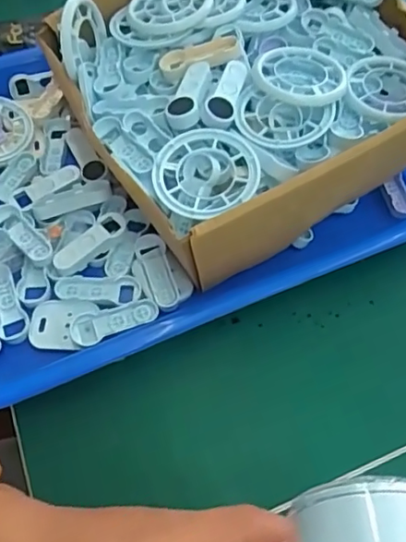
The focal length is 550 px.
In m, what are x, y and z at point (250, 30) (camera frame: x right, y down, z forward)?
(0.031, -0.156, 0.346)

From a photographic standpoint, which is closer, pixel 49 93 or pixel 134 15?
pixel 134 15

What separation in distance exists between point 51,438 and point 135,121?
183 mm

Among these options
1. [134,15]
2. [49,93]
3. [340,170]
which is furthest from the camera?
[49,93]

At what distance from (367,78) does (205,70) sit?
10.2 centimetres

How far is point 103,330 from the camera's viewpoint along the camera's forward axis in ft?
1.06

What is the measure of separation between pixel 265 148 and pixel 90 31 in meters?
0.15

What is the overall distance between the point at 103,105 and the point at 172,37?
61mm

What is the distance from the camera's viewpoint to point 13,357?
31.7 centimetres

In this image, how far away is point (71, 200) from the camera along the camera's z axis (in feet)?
1.15

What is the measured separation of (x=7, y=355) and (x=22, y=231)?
0.08m

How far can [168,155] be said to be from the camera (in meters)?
0.30

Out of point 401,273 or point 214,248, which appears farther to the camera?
point 401,273

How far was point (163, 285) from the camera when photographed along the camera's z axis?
1.102 ft

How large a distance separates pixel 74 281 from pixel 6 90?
0.560 ft

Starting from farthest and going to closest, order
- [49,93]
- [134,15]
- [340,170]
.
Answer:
[49,93] → [134,15] → [340,170]

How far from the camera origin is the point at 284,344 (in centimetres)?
33.4

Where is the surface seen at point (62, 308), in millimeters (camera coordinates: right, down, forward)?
(-84, 22, 332)

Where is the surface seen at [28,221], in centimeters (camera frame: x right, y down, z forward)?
(-10.9, -3.1, 34.6)

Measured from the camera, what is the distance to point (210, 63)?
0.33m

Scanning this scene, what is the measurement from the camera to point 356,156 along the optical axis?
0.28 meters

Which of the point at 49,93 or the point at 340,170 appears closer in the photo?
the point at 340,170

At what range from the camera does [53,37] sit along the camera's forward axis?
1.156ft
